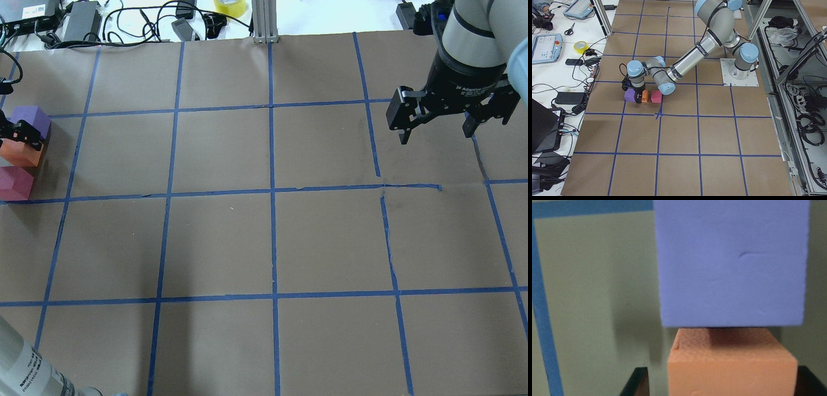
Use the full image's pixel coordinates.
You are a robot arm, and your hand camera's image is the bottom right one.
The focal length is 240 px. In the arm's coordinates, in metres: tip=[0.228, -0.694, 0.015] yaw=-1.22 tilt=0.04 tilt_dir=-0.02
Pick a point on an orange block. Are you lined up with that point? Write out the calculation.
Orange block: at (730, 386)
Where the gripper would land: (720, 372)
Gap right in the image ≈ 0.002 m
Gap up in the image ≈ 0.013 m, after correcting for the viewing angle (in raw pixels, the point is below the landing spot)
Image right, in the arm's axes = (cos(yaw), sin(yaw)) = (cos(-1.22), sin(-1.22)) = (0.344, -0.939)
Image up, in the arm's axes = (-sin(yaw), cos(yaw)) = (0.939, 0.344)
Move = gap right · image right + gap up · image up = 0.002 · (0.344, -0.939) + 0.013 · (0.939, 0.344) = (0.013, 0.003) m
Goal = tip + move = (0.228, -0.694) + (0.013, 0.003) = (0.241, -0.691) m
Length of the move = √(0.013² + 0.003²) = 0.013 m
Lined up (within 0.02 m)? 0.013 < 0.02, so yes
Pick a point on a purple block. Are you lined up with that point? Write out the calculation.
Purple block: at (733, 257)
Where the gripper would land: (720, 372)
Gap right in the image ≈ 0.003 m
Gap up in the image ≈ 0.070 m
Image right, in the arm's axes = (cos(yaw), sin(yaw)) = (cos(-1.22), sin(-1.22)) = (0.344, -0.939)
Image up, in the arm's axes = (-sin(yaw), cos(yaw)) = (0.939, 0.344)
Move = gap right · image right + gap up · image up = 0.003 · (0.344, -0.939) + 0.070 · (0.939, 0.344) = (0.067, 0.021) m
Goal = tip + move = (0.228, -0.694) + (0.067, 0.021) = (0.295, -0.673) m
Length of the move = √(0.067² + 0.021²) = 0.070 m
Lined up (within 0.02 m)? 0.070 ≥ 0.02, so no
